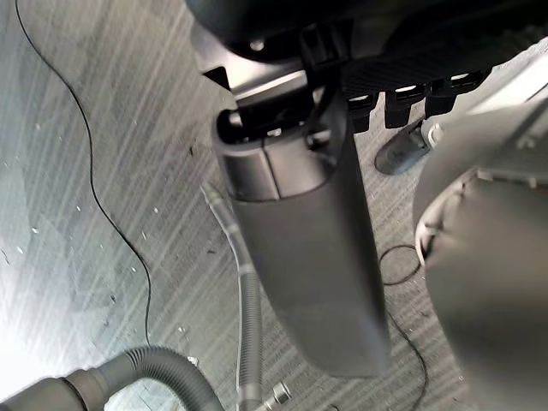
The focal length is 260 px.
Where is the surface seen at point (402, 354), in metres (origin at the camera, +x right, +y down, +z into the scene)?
(0.312, 0.375, 0.658)

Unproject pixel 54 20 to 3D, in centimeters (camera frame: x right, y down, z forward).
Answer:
(-67.7, -55.9, 74.8)

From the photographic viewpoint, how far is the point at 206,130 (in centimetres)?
70.7

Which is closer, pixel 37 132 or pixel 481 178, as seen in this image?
pixel 481 178

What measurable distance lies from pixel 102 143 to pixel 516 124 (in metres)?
0.935

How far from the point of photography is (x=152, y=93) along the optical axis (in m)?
0.720

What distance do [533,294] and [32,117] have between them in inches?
47.03

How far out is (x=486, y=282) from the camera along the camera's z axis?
0.440ft

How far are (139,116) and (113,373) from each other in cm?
65.1

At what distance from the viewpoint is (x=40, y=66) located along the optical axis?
2.551 feet

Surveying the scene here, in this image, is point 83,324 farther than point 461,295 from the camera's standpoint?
Yes

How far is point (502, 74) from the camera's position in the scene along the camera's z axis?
0.516 metres

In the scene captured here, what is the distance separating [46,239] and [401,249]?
44.70 inches

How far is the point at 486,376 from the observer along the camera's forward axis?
0.128 m

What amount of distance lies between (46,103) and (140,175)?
0.389m

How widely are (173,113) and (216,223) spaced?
1.084 feet

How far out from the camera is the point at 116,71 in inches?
28.81

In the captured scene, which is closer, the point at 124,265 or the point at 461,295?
the point at 461,295

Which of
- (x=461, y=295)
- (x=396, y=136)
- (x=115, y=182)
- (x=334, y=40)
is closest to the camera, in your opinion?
(x=334, y=40)

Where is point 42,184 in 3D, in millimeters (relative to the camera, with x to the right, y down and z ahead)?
(-796, -78, 853)

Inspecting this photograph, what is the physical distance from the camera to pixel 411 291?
1.990ft

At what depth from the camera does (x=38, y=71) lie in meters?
0.782

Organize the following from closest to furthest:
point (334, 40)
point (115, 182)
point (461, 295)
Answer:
point (334, 40) < point (461, 295) < point (115, 182)
